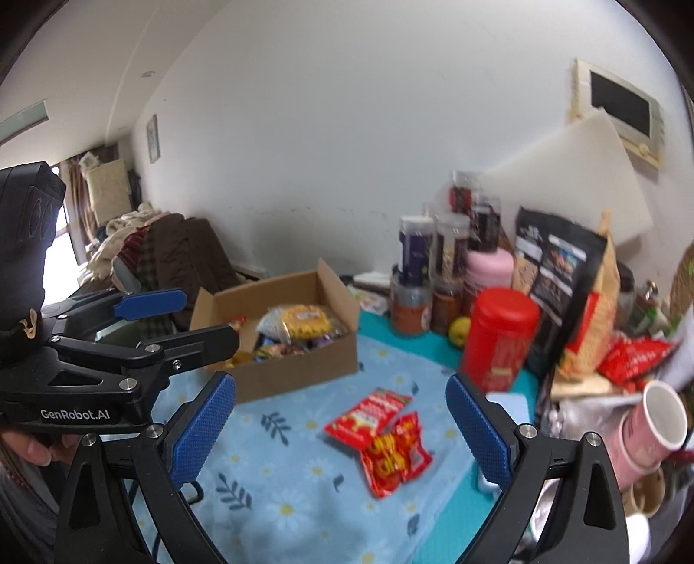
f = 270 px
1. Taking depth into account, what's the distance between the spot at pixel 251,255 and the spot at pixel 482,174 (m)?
0.981
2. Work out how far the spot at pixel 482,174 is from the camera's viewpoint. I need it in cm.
44.9
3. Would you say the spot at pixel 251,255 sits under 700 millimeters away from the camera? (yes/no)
no
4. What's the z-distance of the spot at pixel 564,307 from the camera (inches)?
11.2
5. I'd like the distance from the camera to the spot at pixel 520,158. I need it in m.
0.383
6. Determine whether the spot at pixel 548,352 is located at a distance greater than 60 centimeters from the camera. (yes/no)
no
